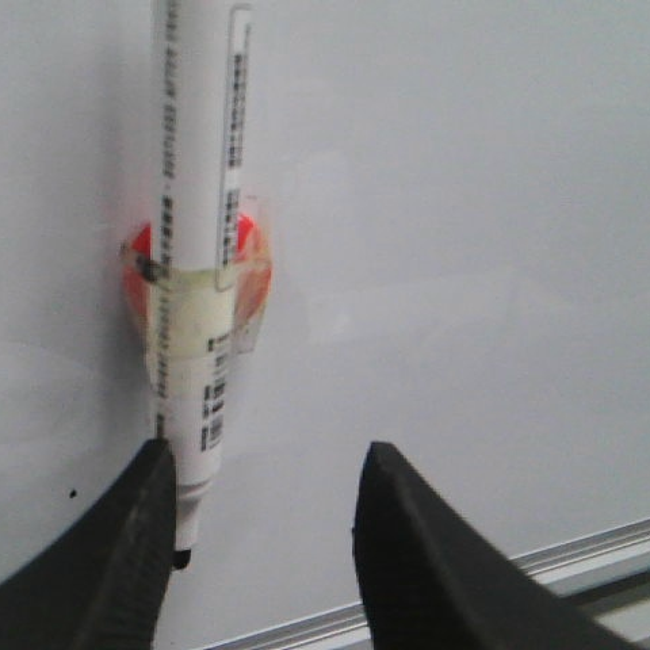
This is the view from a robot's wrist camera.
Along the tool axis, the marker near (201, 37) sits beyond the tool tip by 0.7 cm.
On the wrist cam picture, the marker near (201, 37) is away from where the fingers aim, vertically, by 7.3 cm up.
